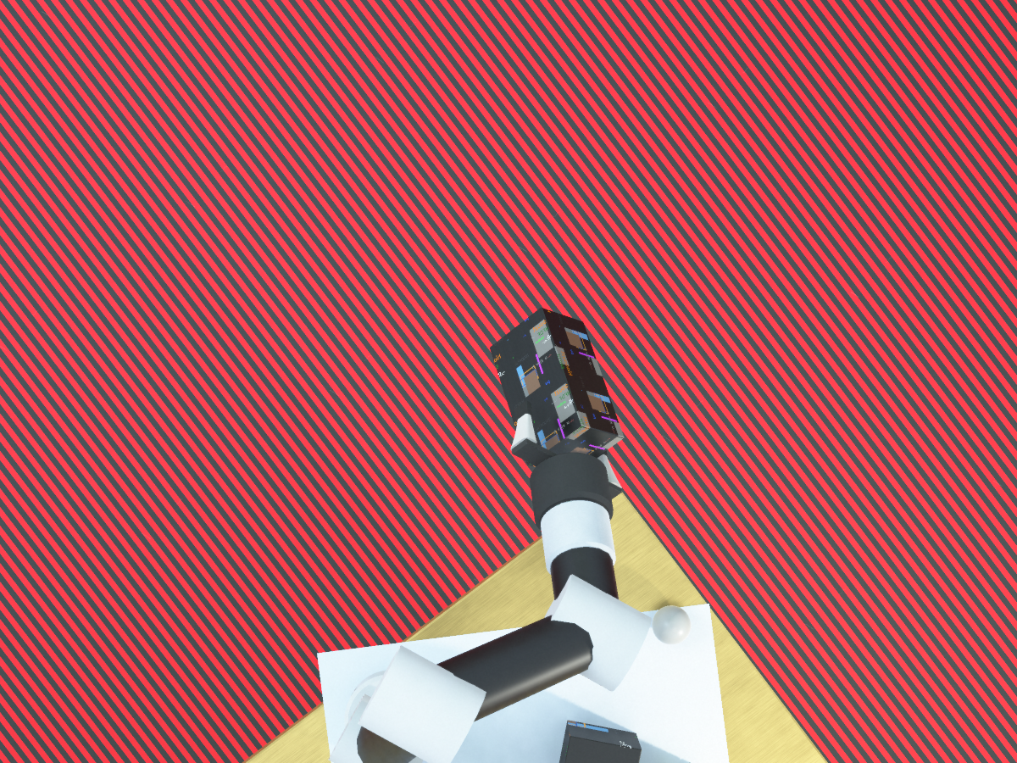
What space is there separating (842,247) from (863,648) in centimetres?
57.6

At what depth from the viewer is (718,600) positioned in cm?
265.7

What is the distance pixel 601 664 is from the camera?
5.051ft

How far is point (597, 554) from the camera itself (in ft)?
5.226

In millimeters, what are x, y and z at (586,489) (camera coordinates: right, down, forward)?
(68, 95, 1626)

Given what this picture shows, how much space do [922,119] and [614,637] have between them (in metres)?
1.353

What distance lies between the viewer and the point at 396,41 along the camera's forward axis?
104.05 inches

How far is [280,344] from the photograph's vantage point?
104.35 inches

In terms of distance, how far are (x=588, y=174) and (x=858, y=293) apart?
42.3 cm

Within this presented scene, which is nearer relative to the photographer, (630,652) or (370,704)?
(370,704)

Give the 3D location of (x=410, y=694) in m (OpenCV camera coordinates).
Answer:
(-0.076, 0.242, 1.428)

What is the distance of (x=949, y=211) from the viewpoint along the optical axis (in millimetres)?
2648

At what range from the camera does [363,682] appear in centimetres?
187.6

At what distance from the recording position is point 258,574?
265.6 centimetres

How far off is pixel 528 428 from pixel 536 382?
0.249 ft

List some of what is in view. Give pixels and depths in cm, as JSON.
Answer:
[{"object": "ball", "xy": [671, 625], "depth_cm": 186.3}]

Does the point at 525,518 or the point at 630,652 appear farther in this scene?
the point at 525,518

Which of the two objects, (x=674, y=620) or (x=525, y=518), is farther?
(x=525, y=518)
